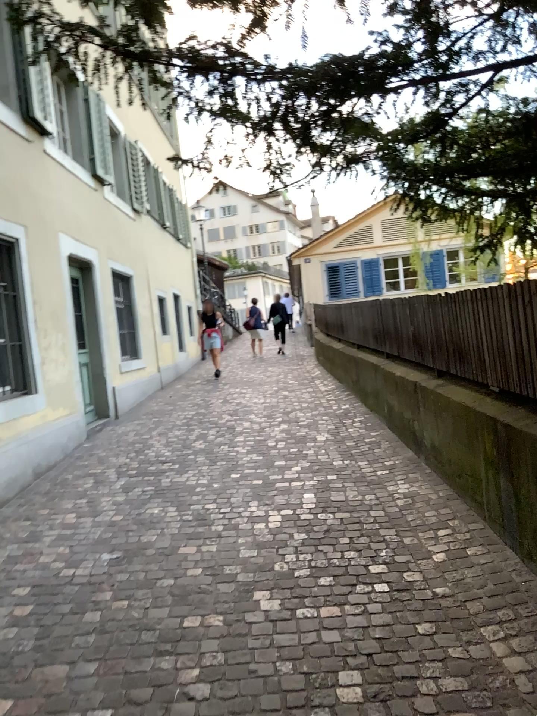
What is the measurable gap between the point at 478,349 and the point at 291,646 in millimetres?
2026

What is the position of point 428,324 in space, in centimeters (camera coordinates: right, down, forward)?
(121, -19, 450)

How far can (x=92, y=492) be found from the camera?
4.74 metres

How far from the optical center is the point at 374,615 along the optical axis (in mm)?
2691

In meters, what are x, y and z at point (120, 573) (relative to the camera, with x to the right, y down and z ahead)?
(-0.81, 1.24, 3.30)

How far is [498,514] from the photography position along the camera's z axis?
330cm

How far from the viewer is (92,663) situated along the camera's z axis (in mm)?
2486

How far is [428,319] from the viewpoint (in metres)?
4.48

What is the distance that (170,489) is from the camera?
4.71 metres

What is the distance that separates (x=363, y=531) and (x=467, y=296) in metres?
1.56

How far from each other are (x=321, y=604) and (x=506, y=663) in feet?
2.78

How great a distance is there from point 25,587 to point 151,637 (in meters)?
0.94

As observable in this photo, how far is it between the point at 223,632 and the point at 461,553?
135cm

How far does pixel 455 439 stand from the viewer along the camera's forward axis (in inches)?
156

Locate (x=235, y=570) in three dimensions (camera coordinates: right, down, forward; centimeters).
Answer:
(-18, 120, 324)

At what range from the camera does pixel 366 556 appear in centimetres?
328

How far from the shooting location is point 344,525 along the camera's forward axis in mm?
3734
